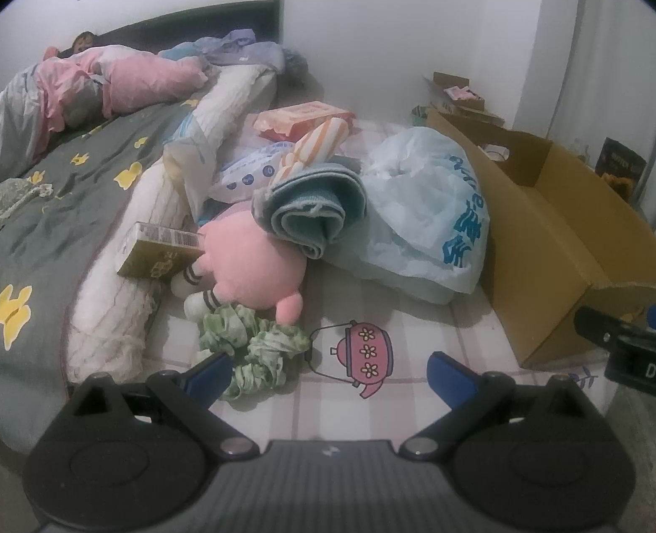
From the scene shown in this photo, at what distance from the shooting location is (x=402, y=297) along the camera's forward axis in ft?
1.07

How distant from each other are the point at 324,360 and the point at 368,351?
4.1cm

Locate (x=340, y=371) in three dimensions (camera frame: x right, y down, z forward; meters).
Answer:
(0.011, 0.090, 0.257)

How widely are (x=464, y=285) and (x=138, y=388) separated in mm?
266

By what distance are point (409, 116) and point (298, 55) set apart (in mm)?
889

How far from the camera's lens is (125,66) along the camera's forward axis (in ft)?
2.21

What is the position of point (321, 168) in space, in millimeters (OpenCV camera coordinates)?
(-6, -78, 240)

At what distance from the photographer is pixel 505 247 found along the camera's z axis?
29.1 centimetres

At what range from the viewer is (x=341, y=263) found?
315 millimetres

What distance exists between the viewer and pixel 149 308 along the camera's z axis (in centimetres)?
25.5

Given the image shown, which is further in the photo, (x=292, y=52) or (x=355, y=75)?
(x=355, y=75)

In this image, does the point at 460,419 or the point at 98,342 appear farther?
the point at 98,342

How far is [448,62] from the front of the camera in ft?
5.55

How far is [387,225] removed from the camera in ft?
0.90

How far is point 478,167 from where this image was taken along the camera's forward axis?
32.7 cm

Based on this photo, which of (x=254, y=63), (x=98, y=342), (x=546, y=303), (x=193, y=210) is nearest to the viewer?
(x=98, y=342)

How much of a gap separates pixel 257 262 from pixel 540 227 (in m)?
0.26

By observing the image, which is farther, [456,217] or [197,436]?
[456,217]

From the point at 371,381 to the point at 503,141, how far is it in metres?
0.50

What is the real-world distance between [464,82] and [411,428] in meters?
2.28

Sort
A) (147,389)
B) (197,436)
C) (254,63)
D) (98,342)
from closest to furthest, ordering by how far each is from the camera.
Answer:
(197,436), (147,389), (98,342), (254,63)

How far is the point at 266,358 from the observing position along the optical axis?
0.23 metres

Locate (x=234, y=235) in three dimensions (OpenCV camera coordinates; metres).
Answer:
(-0.084, -0.029, 0.272)
